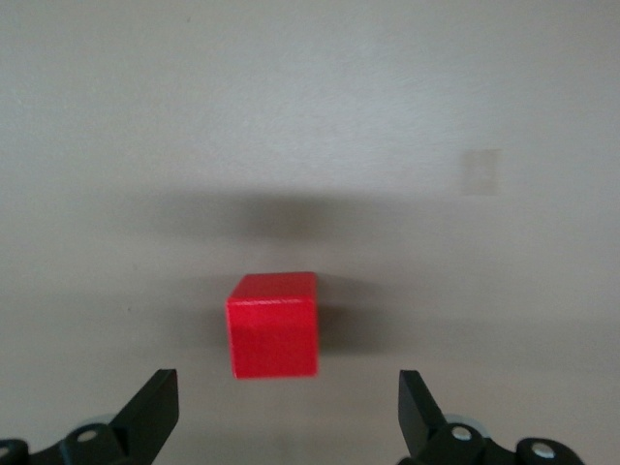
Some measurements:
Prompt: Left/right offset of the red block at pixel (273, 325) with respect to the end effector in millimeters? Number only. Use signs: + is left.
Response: 11

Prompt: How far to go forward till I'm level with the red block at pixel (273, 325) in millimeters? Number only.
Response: 37

